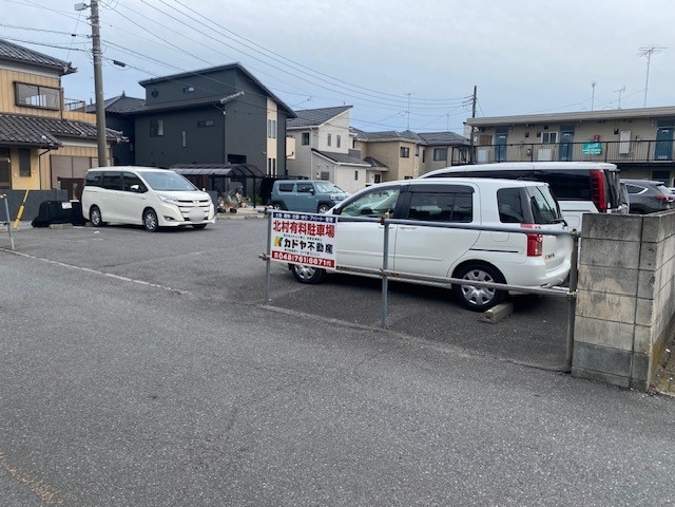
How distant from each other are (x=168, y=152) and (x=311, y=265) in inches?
1309

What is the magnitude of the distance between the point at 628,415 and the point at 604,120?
29.8 meters

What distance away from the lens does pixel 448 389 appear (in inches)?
175

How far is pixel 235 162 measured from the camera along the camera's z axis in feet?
118

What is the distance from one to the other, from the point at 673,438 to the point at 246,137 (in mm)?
34338

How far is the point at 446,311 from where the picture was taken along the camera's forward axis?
671cm

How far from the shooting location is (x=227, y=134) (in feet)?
111

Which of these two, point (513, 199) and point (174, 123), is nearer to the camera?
point (513, 199)

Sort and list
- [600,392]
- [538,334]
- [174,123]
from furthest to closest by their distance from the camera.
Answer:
[174,123]
[538,334]
[600,392]

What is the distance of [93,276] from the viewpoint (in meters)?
9.05

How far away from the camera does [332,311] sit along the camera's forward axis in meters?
6.86

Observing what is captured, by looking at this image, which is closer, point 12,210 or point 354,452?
point 354,452

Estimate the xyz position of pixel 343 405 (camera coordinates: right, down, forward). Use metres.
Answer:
(0.04, 1.17, 4.09)

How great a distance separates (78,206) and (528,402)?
55.5ft

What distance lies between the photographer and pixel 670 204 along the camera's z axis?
15516 mm

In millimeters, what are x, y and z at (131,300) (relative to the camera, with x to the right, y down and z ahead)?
(-2879, 655, 7387)

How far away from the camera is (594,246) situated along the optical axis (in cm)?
458

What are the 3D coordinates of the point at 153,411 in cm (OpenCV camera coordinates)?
(-136, 117, 391)

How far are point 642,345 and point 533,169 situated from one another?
19.8ft

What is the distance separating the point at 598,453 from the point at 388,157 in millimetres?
46538

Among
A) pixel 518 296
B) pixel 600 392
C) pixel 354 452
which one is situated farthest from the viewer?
pixel 518 296

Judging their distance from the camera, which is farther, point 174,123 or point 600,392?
point 174,123

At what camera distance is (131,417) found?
3805 mm
